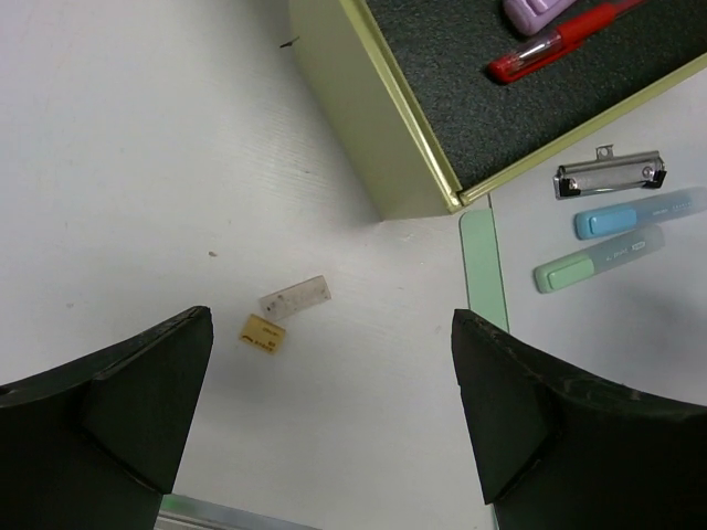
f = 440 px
### From the camera's view, to catch the blue highlighter located at (630, 215) before it topples sideways into the yellow tag located at (261, 334), put the support on its left or right side?
Left

### Which side of the binder clip, right or left as the camera sees it, would you poke so that it slides closer to the yellow tag located at (261, 334)?
Right

### Which side of the image centre is crowded by the binder clip, left or right?
Right

### The blue highlighter located at (630, 215) never gets reached by a sideways scan starting at the image centre if the scan goes which way, right or left?
Left

